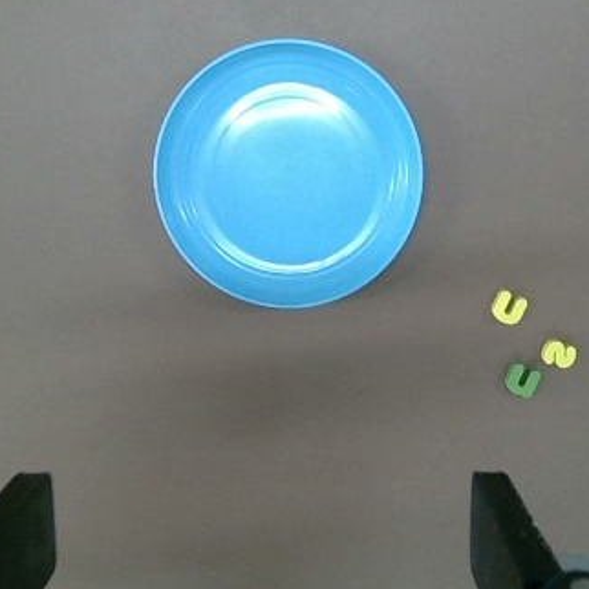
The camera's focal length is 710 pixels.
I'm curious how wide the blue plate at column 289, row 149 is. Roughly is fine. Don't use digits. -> Eight inches
